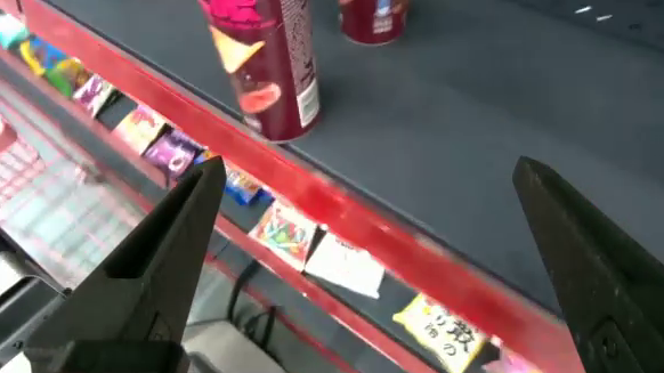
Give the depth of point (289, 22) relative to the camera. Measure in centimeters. Point (289, 22) appears at a camera distance of 20.9 cm.
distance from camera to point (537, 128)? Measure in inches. Point (537, 128) sits 11.8 in from the camera.
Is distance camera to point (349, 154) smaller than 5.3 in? no
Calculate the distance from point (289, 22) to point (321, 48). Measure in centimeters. The distance from point (289, 22) to point (321, 48) is 15.7 cm.
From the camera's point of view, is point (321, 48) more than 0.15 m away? yes
